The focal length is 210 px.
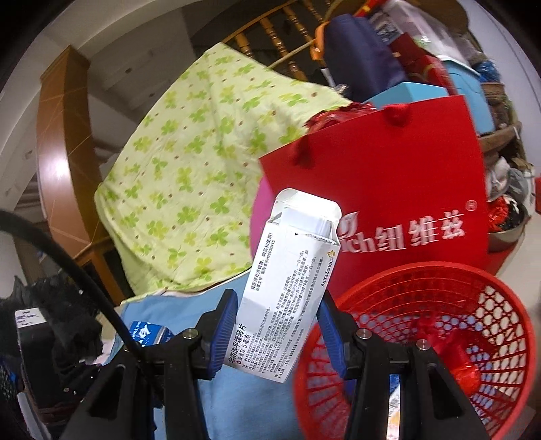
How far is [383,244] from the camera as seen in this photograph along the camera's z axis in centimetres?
24.2

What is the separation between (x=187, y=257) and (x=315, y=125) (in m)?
0.830

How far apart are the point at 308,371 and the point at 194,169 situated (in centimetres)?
109.2

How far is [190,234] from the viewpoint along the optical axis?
1.030m

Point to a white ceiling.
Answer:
(128, 37)

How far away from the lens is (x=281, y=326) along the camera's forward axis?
10.7 centimetres

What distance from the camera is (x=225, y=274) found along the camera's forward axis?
35.74 inches

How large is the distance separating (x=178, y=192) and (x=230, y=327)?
108.9 centimetres

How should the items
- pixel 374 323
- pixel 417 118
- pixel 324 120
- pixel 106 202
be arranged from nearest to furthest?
pixel 417 118
pixel 374 323
pixel 324 120
pixel 106 202

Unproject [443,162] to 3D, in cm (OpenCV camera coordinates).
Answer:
(18.8, -8.4, 16.1)

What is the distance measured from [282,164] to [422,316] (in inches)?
11.20

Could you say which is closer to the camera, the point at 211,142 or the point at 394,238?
the point at 394,238

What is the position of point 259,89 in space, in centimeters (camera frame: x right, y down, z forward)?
(-6.1, -63.7, 72.3)

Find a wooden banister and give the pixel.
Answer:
(270,30)

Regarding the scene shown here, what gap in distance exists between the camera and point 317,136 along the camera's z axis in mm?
221

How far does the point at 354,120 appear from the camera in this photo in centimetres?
18.6

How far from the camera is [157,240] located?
3.263 feet

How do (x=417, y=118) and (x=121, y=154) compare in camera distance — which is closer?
(x=417, y=118)

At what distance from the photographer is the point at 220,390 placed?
289 millimetres
